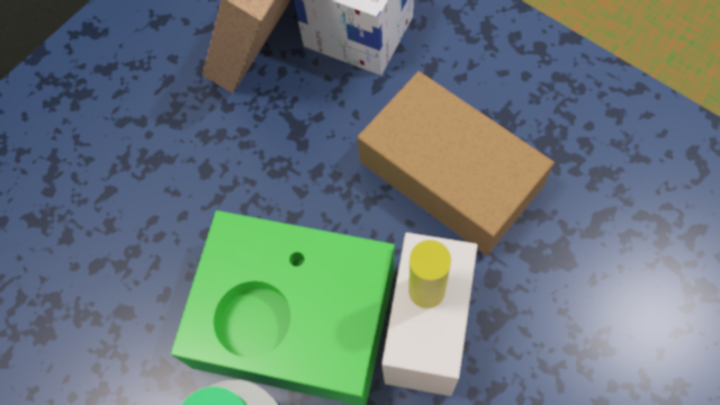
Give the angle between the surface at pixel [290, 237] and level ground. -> 0 deg
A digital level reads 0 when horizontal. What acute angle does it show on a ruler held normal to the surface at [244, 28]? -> 0 deg
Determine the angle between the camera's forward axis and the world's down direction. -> 23 deg
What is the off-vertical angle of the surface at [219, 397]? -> 90 deg
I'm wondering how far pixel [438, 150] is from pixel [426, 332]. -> 11cm
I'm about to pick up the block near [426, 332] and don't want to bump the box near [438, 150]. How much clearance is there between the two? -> 2cm
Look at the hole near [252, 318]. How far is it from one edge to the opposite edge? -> 4cm
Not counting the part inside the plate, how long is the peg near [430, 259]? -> 5cm
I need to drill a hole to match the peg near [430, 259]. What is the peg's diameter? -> 2cm
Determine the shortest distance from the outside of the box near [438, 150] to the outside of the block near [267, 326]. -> 4cm
